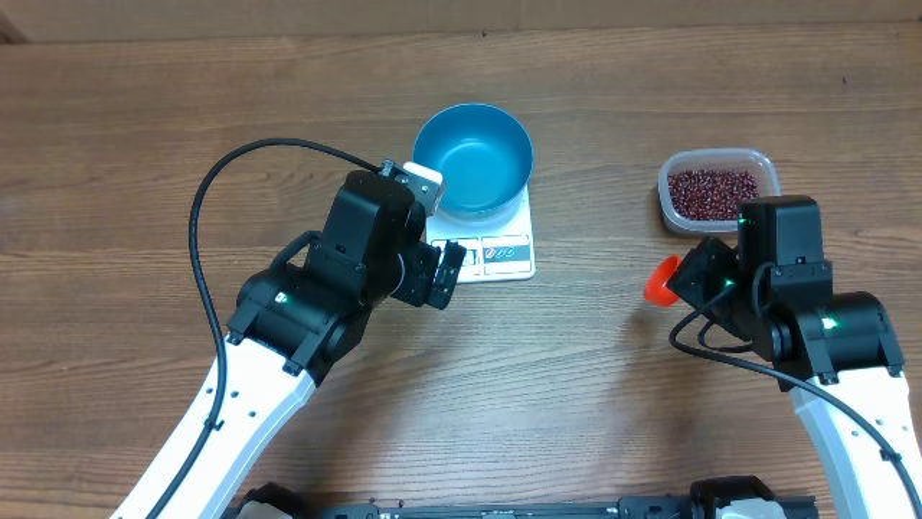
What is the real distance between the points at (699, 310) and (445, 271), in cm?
25.7
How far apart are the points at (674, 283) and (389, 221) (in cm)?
30.5
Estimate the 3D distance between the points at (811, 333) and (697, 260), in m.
0.183
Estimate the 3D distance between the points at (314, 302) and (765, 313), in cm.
34.1
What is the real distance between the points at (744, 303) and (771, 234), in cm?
7.1
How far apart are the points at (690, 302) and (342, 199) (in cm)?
36.3
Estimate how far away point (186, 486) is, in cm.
41.2
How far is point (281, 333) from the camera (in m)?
0.459
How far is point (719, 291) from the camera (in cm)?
61.6
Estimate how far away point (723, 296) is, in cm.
60.7
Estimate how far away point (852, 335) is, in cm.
46.7
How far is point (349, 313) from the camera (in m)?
0.488
